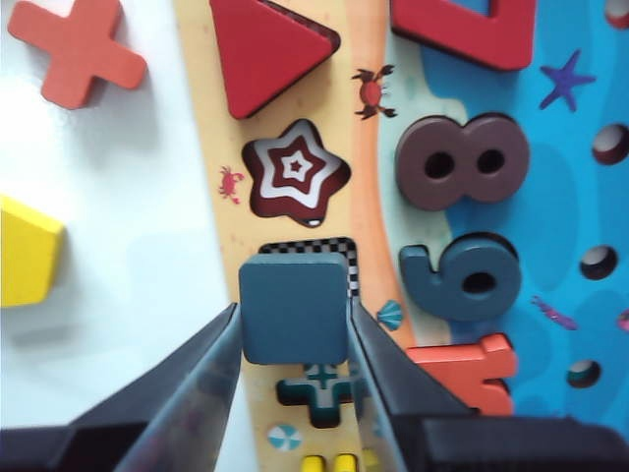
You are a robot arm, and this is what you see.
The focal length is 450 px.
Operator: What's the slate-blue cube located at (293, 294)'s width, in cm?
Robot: About 2.8 cm, judging by the image.
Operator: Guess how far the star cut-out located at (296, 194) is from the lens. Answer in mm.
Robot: Approximately 156 mm.
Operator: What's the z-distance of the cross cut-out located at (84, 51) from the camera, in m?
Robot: The cross cut-out located at (84, 51) sits about 0.129 m away.
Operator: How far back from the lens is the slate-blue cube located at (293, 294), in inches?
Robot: Looks like 4.6 in.
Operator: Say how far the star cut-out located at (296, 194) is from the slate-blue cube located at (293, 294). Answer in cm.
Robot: Best guess: 4.9 cm.
